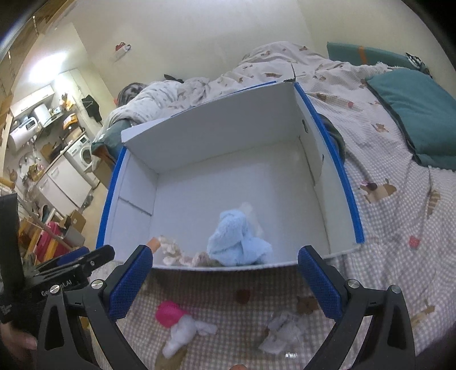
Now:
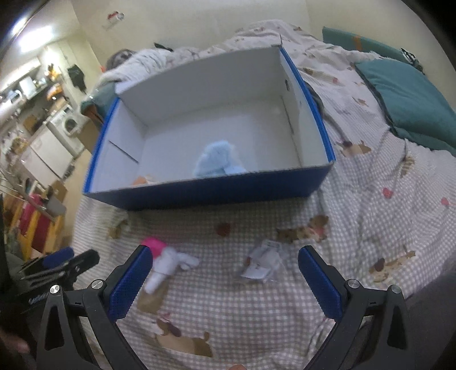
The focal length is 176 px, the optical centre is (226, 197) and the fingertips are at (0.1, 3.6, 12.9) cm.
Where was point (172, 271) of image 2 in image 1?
[189, 340]
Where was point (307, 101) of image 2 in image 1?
[330, 153]
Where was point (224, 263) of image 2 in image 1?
[242, 331]
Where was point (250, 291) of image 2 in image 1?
[267, 361]
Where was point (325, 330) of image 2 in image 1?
out of view
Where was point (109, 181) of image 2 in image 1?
[121, 238]
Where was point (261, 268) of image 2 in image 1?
[278, 340]
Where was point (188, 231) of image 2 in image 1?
[205, 296]
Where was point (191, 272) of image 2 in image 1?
[209, 338]
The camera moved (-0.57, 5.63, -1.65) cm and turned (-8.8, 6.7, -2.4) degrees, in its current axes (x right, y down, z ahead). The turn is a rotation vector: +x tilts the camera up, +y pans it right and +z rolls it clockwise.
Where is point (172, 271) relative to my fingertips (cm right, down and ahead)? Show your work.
In image 1: (189, 340)
Lens distortion: too large to triangulate
Depth by eye ~ 19.0 cm
Right of the camera ~ -6.5 cm
Down from the camera ~ 8.8 cm
From the fingertips = (right, down, depth) - fingertips = (-6.5, 8.8, 19.0) - (0.1, 3.6, 12.9) = (-6.6, 5.2, 6.1) cm
Would closing now pinch that exact spot? no
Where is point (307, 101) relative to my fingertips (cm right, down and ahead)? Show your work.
In image 1: (330, 153)
Lens distortion: too large to triangulate
Depth by eye ~ 16.2 cm
Right of the camera ~ 9.2 cm
Down from the camera ~ -10.9 cm
From the fingertips = (right, down, depth) - fingertips = (9.2, -10.9, 16.2) - (0.1, 3.6, 12.9) = (9.1, -14.5, 3.3) cm
Would closing now pinch that exact spot? no
